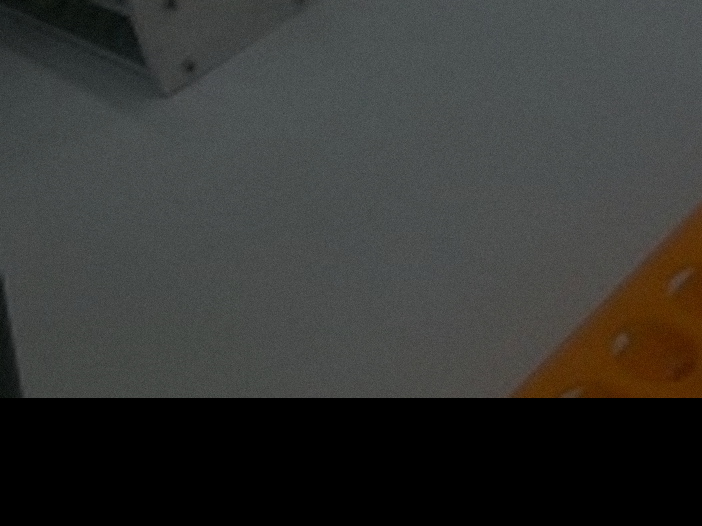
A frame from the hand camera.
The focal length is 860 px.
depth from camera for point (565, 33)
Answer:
38.0 centimeters.
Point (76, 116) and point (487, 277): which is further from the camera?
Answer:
Point (76, 116).
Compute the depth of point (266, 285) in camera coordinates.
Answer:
28.8 centimeters.
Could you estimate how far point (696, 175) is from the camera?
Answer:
29.5 centimeters.
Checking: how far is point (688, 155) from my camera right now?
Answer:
30.4 centimeters.
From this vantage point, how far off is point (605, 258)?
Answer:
27.2 centimeters.
